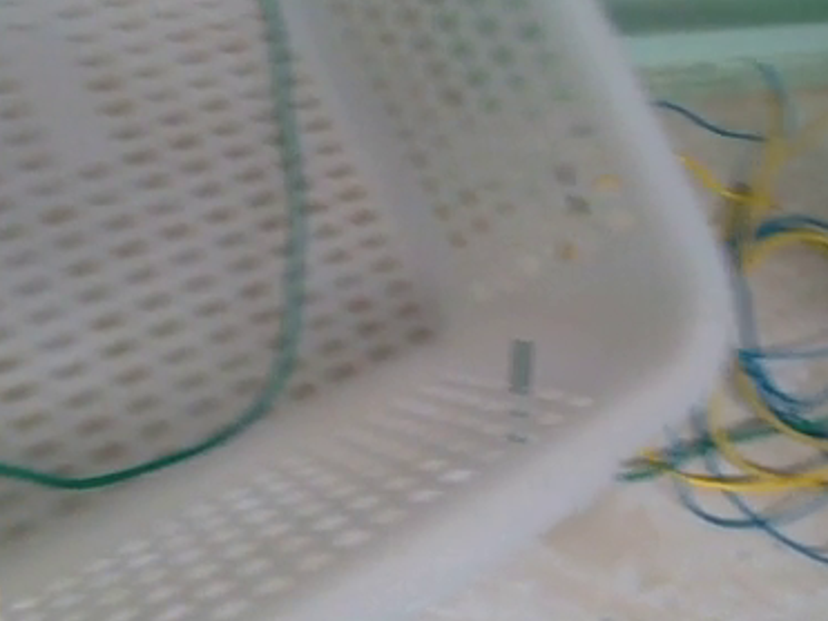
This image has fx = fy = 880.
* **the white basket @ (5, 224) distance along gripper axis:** 18.5 centimeters
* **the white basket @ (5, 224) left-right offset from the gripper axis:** Left by 13.5 centimeters
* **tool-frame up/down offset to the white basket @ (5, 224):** Down by 4.4 centimeters
